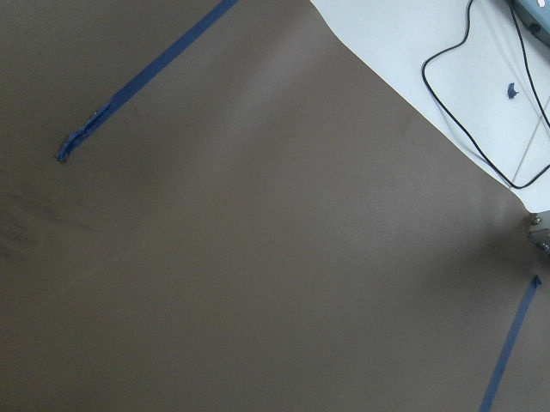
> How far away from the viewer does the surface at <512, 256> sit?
39.6 cm
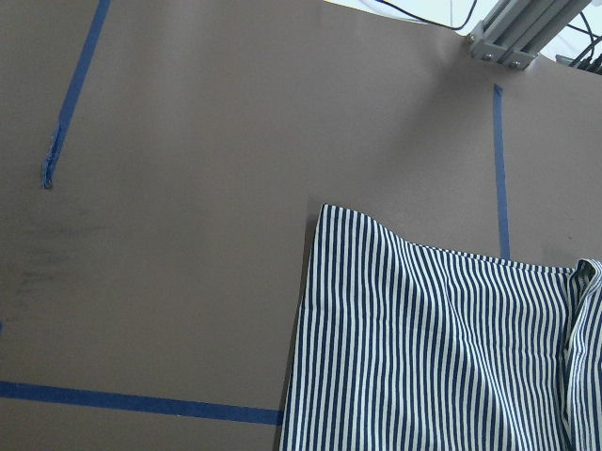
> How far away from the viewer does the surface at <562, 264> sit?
41.3 cm
